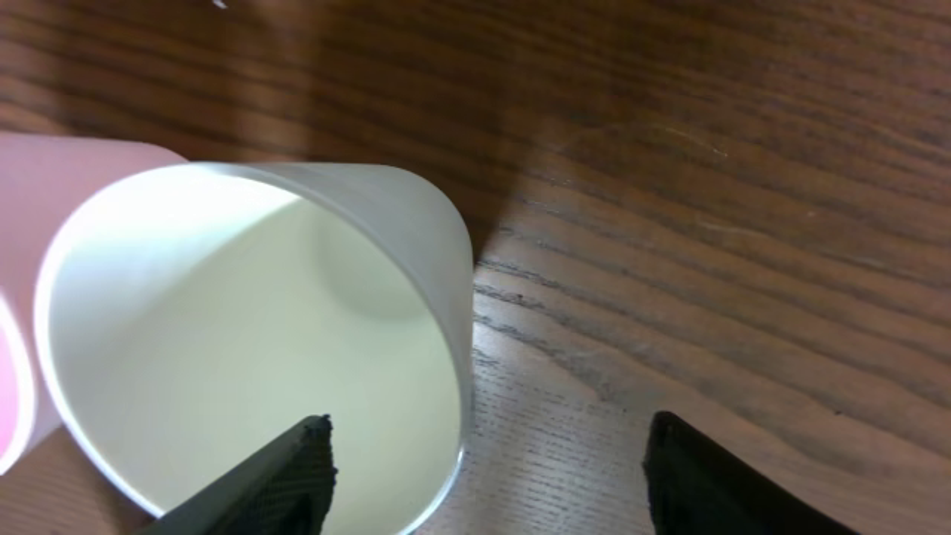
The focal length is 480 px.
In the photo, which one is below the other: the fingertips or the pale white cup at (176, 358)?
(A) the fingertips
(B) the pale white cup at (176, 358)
A
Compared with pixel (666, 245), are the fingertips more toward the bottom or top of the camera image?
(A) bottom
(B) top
A
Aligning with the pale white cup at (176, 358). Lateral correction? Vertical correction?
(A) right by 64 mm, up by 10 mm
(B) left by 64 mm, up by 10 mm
B
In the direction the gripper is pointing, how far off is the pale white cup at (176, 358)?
12 mm
